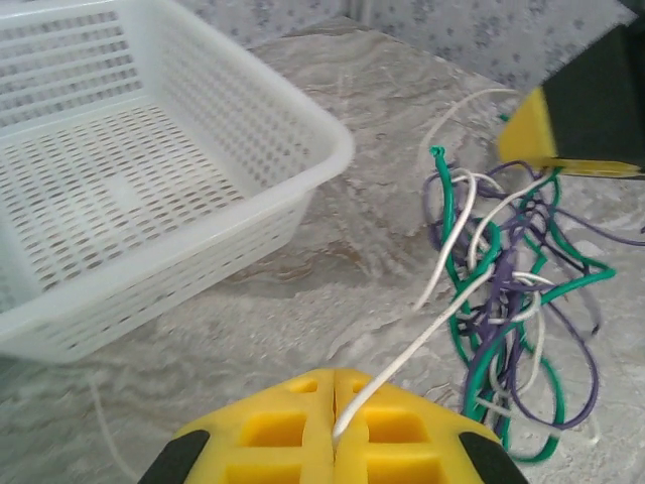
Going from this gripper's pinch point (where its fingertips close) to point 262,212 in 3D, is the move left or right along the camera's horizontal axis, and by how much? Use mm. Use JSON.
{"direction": "left", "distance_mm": 37}

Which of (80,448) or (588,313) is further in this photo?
(588,313)

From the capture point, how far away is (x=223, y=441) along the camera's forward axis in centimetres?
6.1

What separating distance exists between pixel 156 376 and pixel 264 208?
0.138 metres

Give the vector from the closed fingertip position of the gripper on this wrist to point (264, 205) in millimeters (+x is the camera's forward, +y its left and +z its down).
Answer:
(127, 36, -56)

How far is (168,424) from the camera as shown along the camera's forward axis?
241mm

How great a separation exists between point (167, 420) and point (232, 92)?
0.835ft

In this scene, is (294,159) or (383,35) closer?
(294,159)

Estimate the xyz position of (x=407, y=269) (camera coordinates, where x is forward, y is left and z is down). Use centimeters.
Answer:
(33.0, -6.7, 2.3)

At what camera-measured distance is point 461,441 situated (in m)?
0.061

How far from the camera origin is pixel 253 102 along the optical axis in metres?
0.318

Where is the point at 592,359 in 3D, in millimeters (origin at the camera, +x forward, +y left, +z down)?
(282, -191, 84)

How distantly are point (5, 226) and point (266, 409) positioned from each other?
0.358m

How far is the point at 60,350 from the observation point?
0.741 feet

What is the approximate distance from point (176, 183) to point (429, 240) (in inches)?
9.38

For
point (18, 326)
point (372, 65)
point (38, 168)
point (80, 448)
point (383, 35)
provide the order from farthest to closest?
point (383, 35), point (372, 65), point (38, 168), point (80, 448), point (18, 326)

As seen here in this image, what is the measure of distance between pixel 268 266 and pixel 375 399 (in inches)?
10.07

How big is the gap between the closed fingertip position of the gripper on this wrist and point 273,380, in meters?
0.183

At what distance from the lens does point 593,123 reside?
0.168 m

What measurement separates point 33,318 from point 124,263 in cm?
4.2

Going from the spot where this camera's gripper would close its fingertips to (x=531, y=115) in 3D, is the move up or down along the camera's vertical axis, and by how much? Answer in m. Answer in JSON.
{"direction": "up", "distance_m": 0.095}

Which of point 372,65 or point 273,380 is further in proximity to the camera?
point 372,65

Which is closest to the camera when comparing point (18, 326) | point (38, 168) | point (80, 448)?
point (18, 326)

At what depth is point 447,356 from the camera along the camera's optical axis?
0.282 m

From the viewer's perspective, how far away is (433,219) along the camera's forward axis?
36.8 cm

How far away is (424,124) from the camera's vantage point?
0.473 m

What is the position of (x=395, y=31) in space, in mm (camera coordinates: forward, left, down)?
(698, -121, -375)
